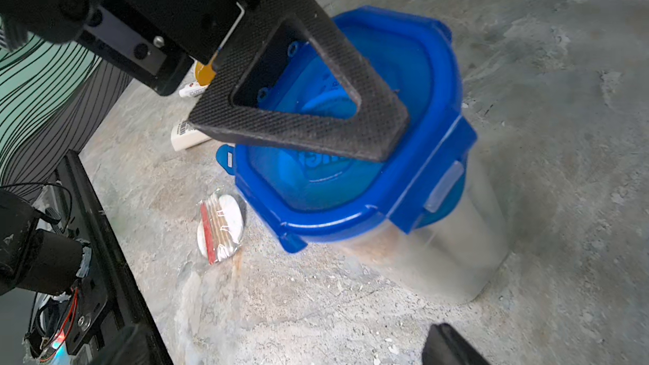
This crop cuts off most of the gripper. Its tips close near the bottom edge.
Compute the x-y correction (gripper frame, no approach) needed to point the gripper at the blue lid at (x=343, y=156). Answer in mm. right by 18mm and up by 39mm
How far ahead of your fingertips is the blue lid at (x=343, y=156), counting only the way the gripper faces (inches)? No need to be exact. ~1in
